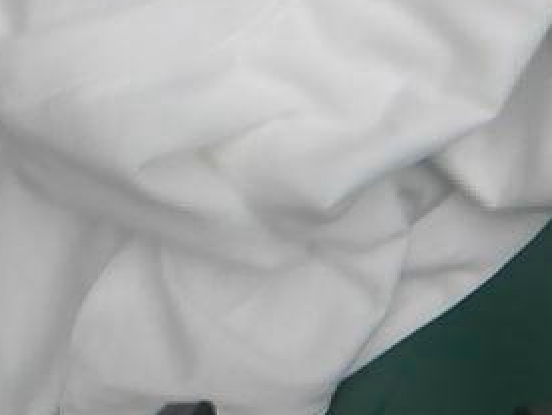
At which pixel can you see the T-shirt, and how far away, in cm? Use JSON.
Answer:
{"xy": [315, 46], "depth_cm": 30.3}

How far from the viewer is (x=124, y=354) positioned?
0.33 meters

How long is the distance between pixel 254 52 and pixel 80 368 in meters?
0.12

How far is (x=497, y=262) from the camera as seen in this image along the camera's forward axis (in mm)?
297

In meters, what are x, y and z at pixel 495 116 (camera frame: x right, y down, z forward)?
(0.065, -0.027, 0.290)

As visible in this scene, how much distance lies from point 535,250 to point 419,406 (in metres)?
0.06

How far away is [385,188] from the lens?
1.002 feet

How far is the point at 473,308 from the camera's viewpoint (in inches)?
11.85

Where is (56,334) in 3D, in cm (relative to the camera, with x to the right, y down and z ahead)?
(-7.2, 4.2, 33.2)

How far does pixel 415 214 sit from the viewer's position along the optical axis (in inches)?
11.96

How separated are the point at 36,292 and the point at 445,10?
162 millimetres

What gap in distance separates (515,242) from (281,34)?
9.6 cm

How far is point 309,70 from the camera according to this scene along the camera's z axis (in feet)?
1.00

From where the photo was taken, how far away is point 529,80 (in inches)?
11.59

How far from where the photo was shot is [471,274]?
298 mm
